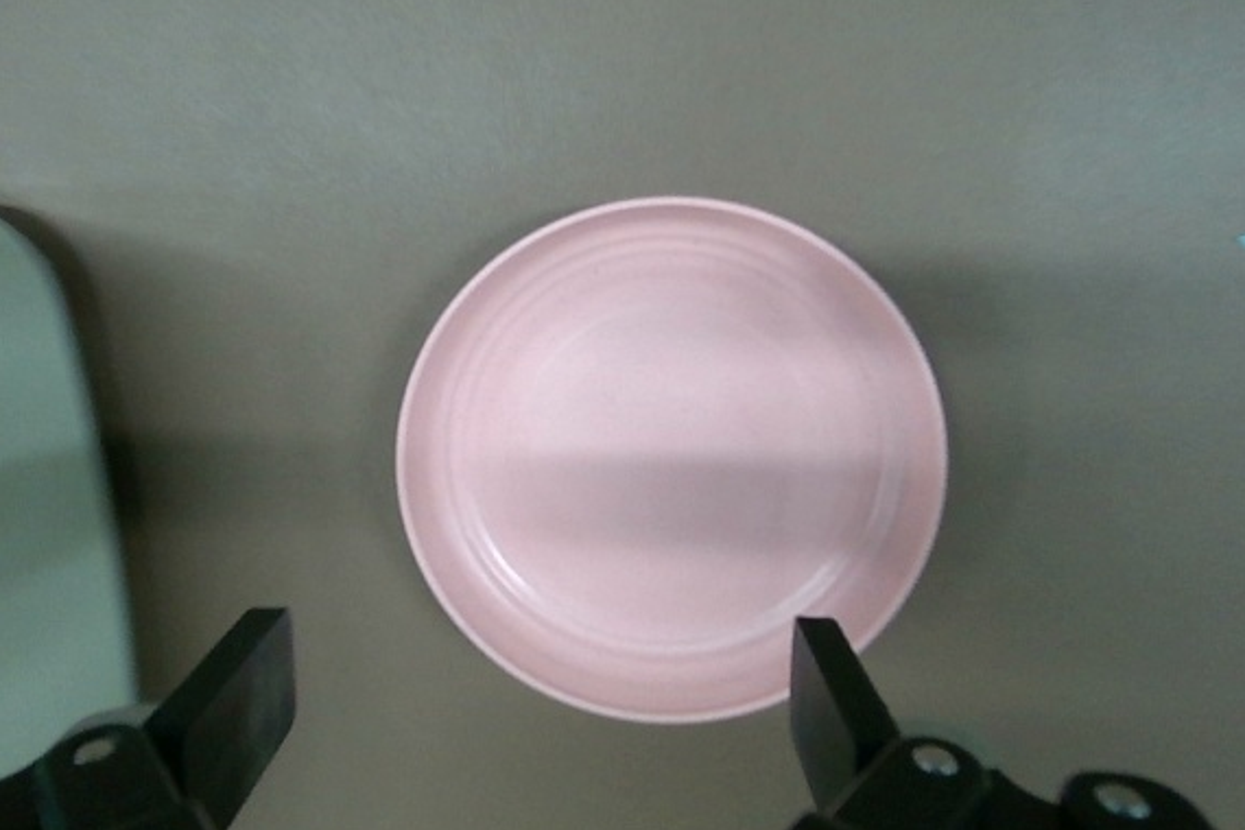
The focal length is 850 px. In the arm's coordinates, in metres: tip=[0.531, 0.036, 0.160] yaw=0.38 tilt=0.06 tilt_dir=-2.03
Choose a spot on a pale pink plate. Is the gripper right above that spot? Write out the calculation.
Pale pink plate: at (669, 451)
Spot straight below the gripper: (588, 447)
Gap right in the picture ≈ 0.032 m
Gap up in the picture ≈ -0.002 m
Picture right, in the arm's axes = (cos(yaw), sin(yaw)) = (cos(0.38), sin(0.38)) = (0.929, 0.371)
Picture up, in the arm's axes = (-sin(yaw), cos(yaw)) = (-0.371, 0.929)
Move = gap right × picture right + gap up × picture up = 0.032 × (0.929, 0.371) + (-0.002) × (-0.371, 0.929) = (0.030, 0.010) m
Goal = tip + move = (0.531, 0.036) + (0.030, 0.010) = (0.561, 0.046) m
Length of the move = √(0.030² + 0.010²) = 0.032 m
Lined up (within 0.02 m)? 0.032 ≥ 0.02, so no
